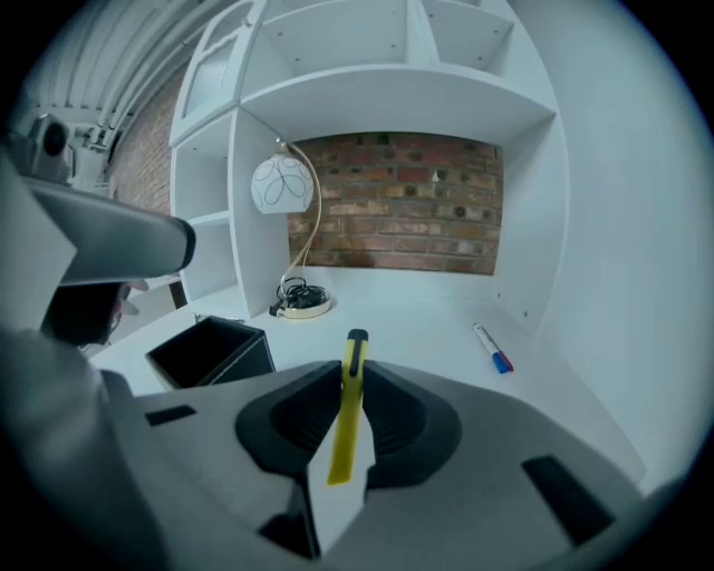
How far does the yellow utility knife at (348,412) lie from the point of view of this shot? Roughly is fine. The yellow utility knife at (348,412) sits 0.10 m from the camera.
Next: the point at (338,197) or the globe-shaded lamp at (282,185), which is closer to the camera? Comparing how far the point at (338,197) and the globe-shaded lamp at (282,185) are from the camera, the nearer is the globe-shaded lamp at (282,185).
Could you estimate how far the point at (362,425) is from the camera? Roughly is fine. From the lens, the point at (362,425) is about 0.16 m away.
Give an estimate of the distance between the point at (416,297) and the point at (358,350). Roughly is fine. The estimated distance from the point at (358,350) to the point at (416,297) is 0.44 m.
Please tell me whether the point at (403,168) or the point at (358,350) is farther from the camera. As for the point at (403,168) and the point at (358,350), the farther away is the point at (403,168).
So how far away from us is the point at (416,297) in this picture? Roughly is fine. Measured from the camera, the point at (416,297) is 0.51 m away.
